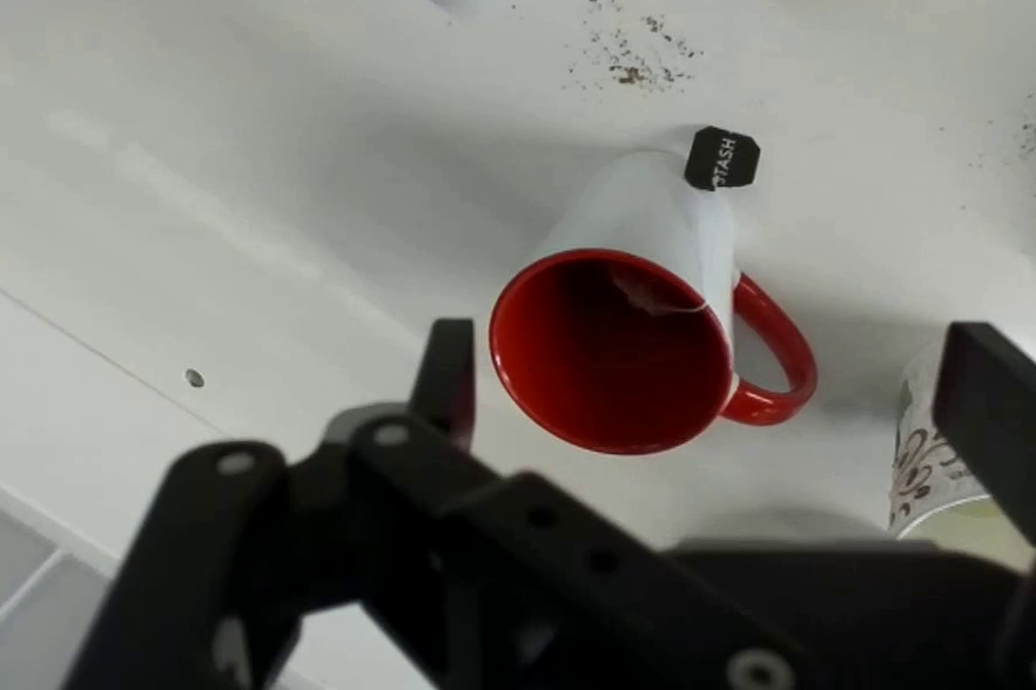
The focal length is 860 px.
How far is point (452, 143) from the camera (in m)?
0.403
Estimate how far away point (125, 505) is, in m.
0.493
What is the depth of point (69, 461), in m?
0.495
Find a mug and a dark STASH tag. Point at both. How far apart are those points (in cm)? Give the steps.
Mug: pixel (592, 374), depth ≈ 34.6 cm
Dark STASH tag: pixel (721, 157), depth ≈ 36.5 cm
Difference in the image plane ≈ 10.6 cm
Depth difference = 36.5 - 34.6 = 1.9 cm
Straight-line distance = √(difference in the image plane² + depth difference²) = √(10.6² + 1.9²) = 10.8 cm
